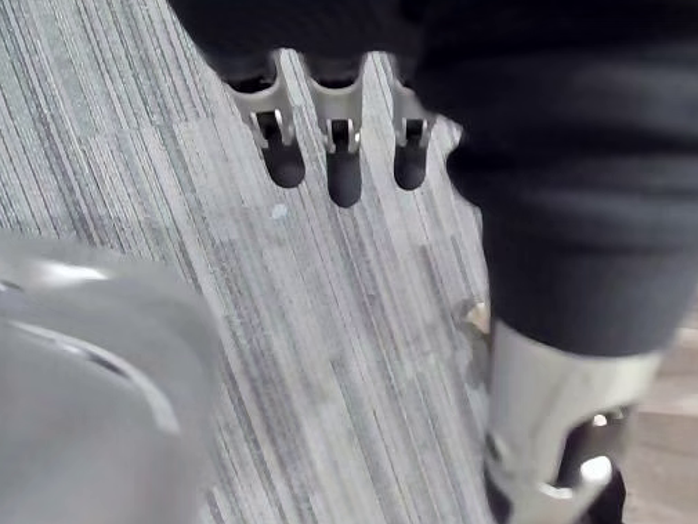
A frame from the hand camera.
Which one's nearer, point [286, 147] or point [302, 346]?

That's point [286, 147].

distance from camera to point [143, 120], in centimetres?

Roughly 55.4 centimetres from the viewpoint.

What's the depth of point [390, 452] in this frame, in centimetres?

Approximately 68.3 centimetres.

nearer the camera? point [216, 156] or point [579, 340]

It looks like point [579, 340] is nearer.

Between point [302, 346] and point [260, 198], how far is it, in centimetres?

About 22.4 centimetres.

Give the depth of point [260, 198] relative to the camera. I need it in centimetres.

It's roughly 60.9 centimetres from the lens.

